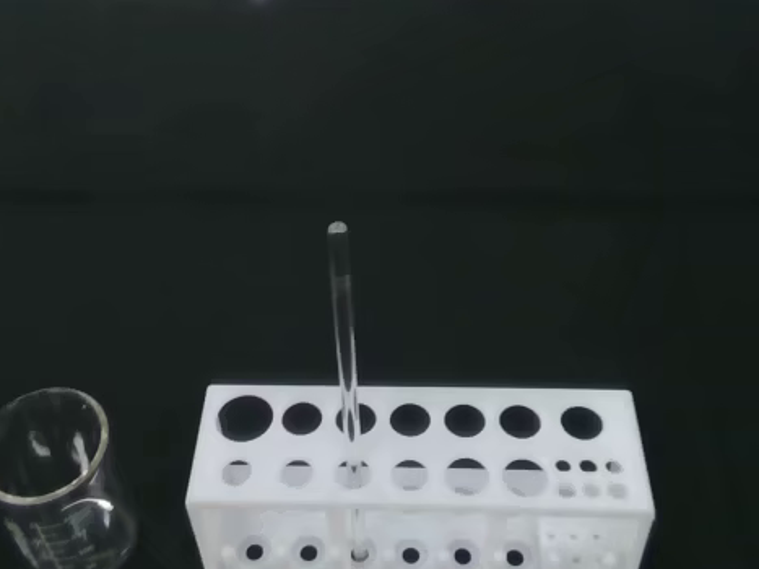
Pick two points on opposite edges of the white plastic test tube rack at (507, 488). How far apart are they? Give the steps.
True size ≈ 22.5 cm
Edge pixels: (189, 486), (649, 486)
Size in the image = 649 - 189 = 460 px
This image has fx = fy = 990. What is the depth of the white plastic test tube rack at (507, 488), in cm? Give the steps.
Distance = focal length * true size / size in the image = 990 * 22.5 / 460 = 48.4 cm
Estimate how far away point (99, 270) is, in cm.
72.5
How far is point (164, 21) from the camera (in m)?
0.970
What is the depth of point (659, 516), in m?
0.570
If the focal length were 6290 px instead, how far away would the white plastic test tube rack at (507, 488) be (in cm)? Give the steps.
Distance = focal length * true size / size in the image = 6290 * 22.5 / 460 = 307.7 cm
